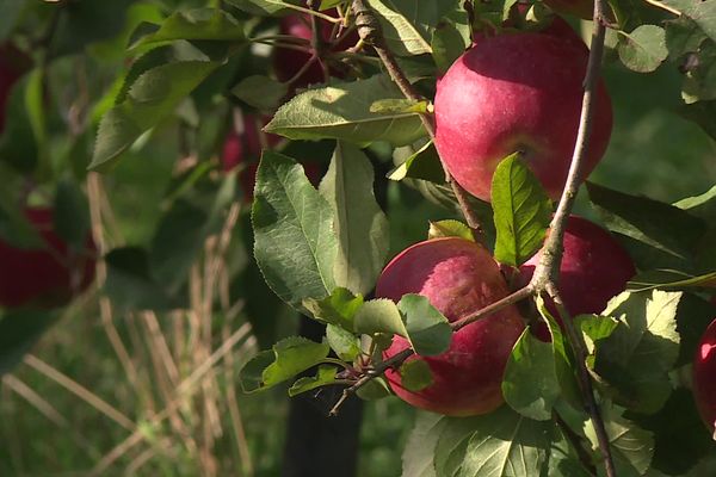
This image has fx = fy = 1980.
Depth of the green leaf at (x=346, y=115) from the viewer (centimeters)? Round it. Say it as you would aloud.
Eighty-six centimetres.
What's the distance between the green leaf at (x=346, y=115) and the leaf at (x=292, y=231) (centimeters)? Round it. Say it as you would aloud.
Six centimetres.
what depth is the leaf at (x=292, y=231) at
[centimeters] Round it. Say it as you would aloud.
Eighty-three centimetres.
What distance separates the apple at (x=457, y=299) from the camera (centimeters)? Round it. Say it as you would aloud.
Seventy-nine centimetres.
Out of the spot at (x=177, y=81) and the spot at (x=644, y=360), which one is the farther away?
The spot at (x=177, y=81).
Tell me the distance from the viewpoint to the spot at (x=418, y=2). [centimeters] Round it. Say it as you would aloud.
Eighty-nine centimetres.
